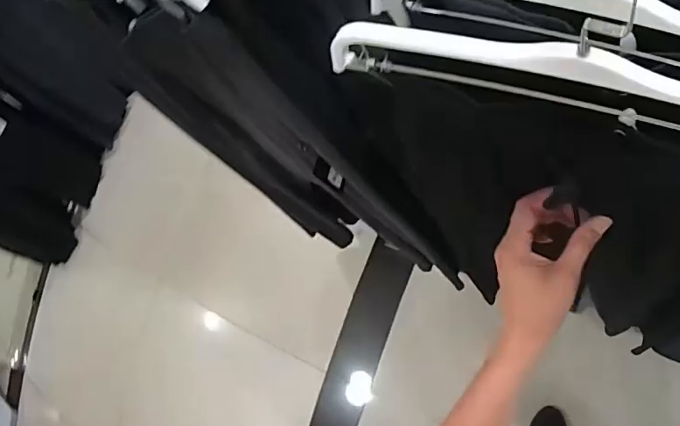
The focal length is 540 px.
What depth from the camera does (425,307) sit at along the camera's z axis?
4.794 feet

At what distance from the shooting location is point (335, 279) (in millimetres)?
1577

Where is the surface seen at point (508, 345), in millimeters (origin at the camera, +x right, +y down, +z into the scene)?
(140, 113, 431)

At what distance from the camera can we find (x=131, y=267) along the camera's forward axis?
79.44 inches

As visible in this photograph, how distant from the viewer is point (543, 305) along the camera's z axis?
0.42 m

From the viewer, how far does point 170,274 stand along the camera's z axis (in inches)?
74.48

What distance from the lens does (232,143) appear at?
0.93 m

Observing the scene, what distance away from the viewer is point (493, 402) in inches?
16.73

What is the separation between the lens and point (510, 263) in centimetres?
43.9

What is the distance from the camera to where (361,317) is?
152.9 cm
